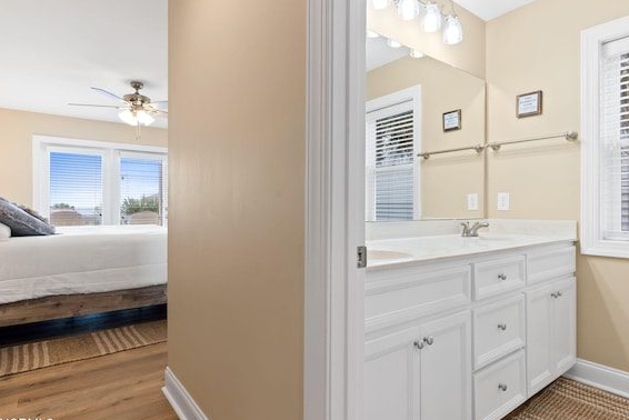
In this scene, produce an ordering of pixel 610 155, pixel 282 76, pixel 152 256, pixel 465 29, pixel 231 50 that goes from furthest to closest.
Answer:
pixel 152 256 > pixel 465 29 > pixel 610 155 > pixel 231 50 > pixel 282 76

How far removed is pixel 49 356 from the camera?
92.4 inches

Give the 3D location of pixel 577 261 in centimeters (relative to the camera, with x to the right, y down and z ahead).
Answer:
(160, 31, 216)

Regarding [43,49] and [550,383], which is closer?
[550,383]

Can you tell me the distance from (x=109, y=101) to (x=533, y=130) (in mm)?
4671

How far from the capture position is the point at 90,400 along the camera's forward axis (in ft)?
5.99

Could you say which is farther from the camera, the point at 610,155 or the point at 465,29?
the point at 465,29

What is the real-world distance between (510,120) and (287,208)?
2.15m

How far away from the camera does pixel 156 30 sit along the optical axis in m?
2.87

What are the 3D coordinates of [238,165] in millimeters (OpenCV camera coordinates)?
(-268, -158, 1230)

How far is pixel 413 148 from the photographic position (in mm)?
2247

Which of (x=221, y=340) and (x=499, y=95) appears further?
(x=499, y=95)

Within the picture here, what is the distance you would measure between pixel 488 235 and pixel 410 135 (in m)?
0.92

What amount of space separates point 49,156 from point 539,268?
614cm

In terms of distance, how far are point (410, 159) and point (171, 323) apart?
170 cm

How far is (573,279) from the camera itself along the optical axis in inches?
83.5

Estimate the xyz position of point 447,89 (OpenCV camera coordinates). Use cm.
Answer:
(90, -82, 239)

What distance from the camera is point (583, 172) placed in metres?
2.11

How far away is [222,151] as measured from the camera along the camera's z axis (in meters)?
1.34

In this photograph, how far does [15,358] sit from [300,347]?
2.45 meters

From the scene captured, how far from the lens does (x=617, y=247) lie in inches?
79.0

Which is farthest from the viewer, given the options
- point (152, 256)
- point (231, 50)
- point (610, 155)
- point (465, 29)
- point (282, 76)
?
point (152, 256)

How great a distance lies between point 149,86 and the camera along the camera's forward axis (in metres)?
4.11
